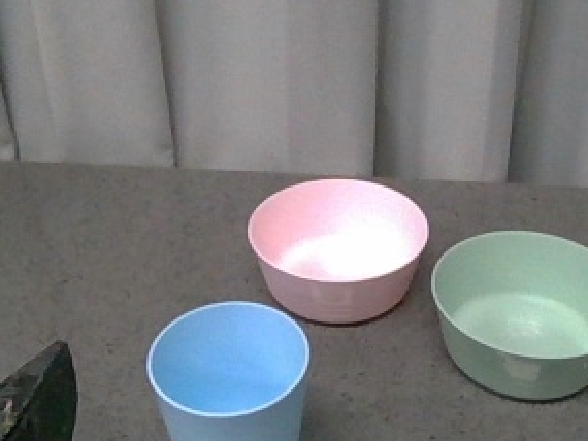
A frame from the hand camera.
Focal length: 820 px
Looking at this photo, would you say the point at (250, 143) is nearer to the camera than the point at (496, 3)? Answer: No
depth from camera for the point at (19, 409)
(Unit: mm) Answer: Around 86 millimeters
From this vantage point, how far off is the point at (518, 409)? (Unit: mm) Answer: Around 472 millimeters
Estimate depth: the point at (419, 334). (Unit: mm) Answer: Around 529 millimeters
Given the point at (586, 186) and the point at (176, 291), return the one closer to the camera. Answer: The point at (176, 291)
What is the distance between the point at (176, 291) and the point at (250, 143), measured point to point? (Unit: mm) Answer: Around 185 millimeters
